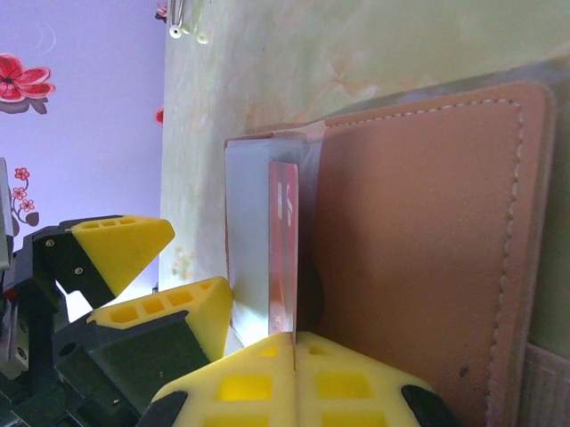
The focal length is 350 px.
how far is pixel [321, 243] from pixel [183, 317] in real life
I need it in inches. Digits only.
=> 2.7
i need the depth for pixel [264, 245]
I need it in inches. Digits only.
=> 5.5
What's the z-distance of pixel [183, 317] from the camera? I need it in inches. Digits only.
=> 5.6
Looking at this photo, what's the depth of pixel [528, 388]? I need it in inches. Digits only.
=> 2.2
